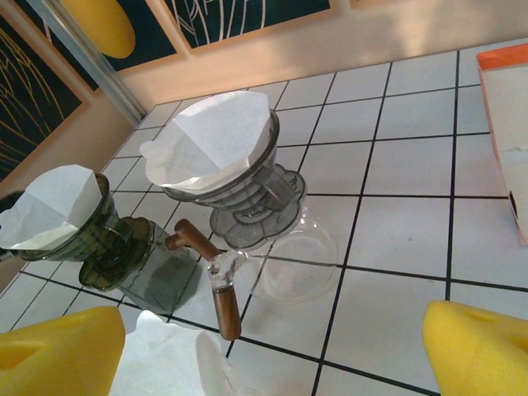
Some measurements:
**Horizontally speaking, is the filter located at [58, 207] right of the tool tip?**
Nope.

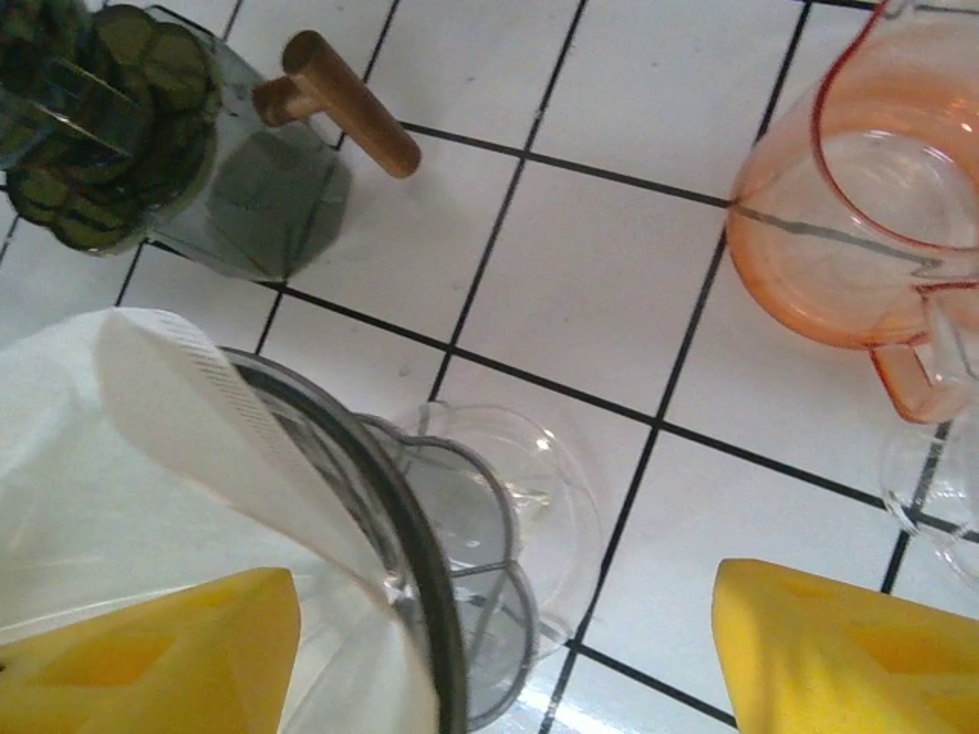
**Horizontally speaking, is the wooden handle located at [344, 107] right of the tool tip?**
Nope.

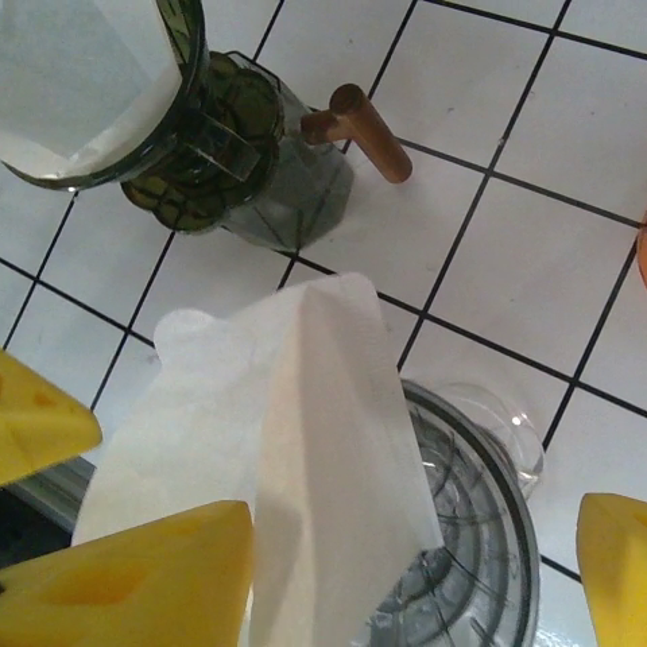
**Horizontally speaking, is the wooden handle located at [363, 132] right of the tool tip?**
Nope.

